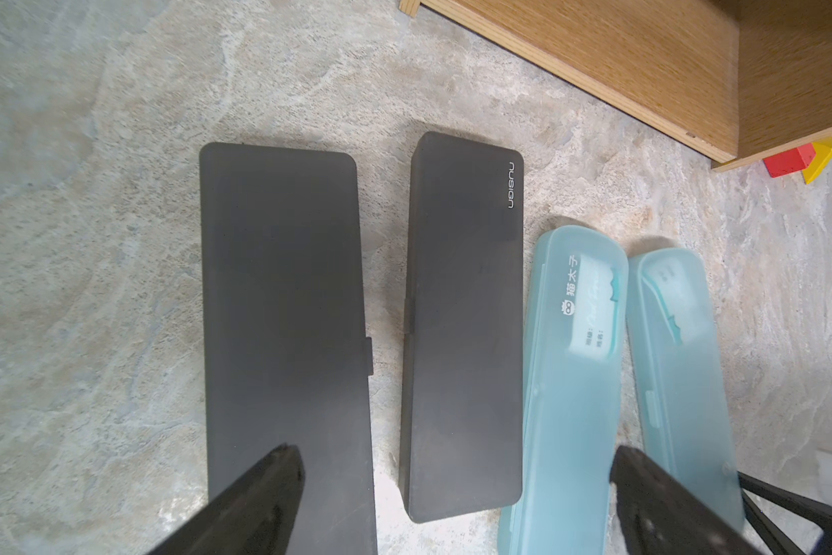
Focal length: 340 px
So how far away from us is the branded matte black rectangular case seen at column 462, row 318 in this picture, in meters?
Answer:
0.190 m
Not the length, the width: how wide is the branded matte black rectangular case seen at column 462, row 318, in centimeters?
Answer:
7.0 cm
